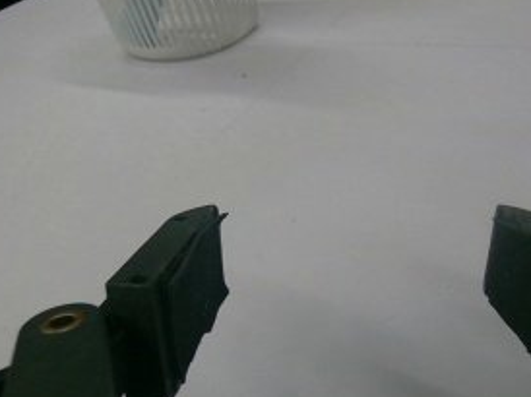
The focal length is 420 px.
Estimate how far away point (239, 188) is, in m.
0.21
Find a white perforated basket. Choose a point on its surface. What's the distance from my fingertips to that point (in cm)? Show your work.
Where the fingertips would meet: pixel (353, 255), depth: about 11.2 cm
White perforated basket: pixel (171, 24), depth: about 30.6 cm
Forward = object depth - fingertip depth = 30.6 - 11.2 = 19.4 cm
Right of the fingertips: about -11.8 cm
Down from the fingertips: about -15.5 cm
Straight-line distance = sqrt(forward^2 + right^2 + down^2) = sqrt(19.4^2 + (-11.8)^2 + (-15.5)^2) = 27.5 cm
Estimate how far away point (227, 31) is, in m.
0.33
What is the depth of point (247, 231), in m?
0.18
